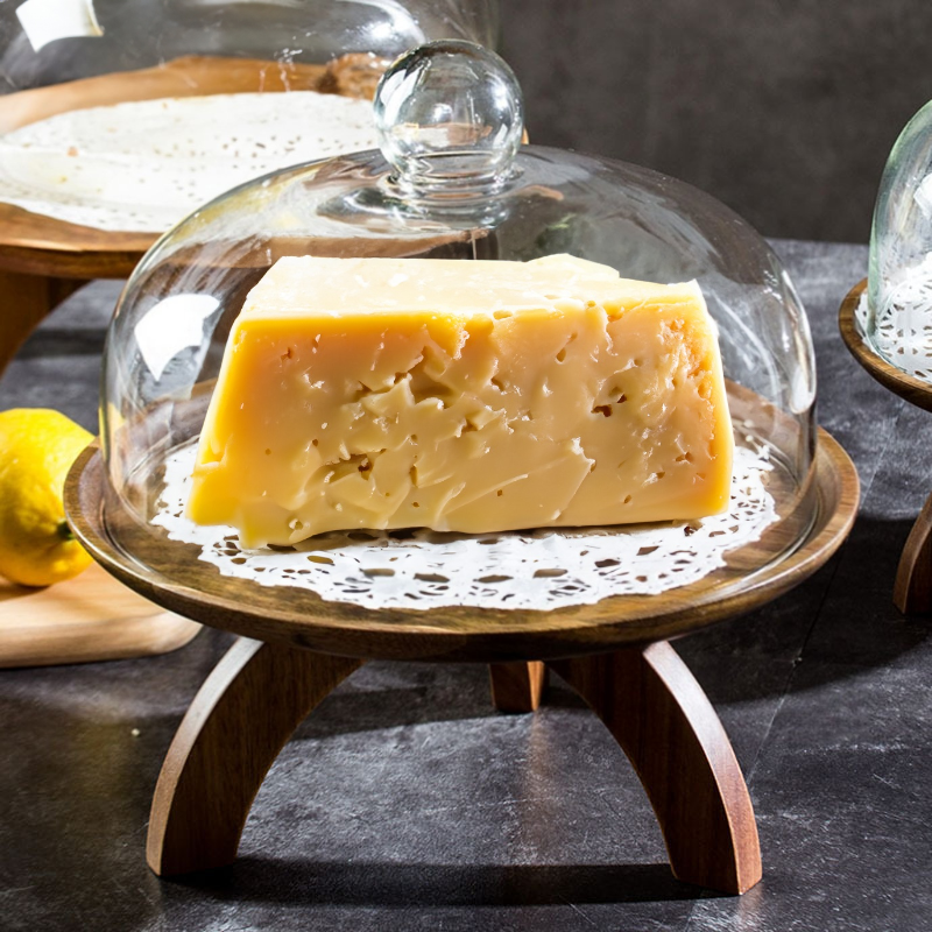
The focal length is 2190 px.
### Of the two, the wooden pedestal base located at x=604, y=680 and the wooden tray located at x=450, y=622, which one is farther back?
The farther one is the wooden pedestal base.

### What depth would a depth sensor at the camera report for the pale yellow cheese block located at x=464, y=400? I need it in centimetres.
I'd say 75.5 centimeters.

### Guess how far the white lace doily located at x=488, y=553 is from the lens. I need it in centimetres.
Looks like 74.7 centimeters.

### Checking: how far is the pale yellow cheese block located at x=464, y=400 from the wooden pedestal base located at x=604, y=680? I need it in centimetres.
Somewhere around 13.2 centimeters.

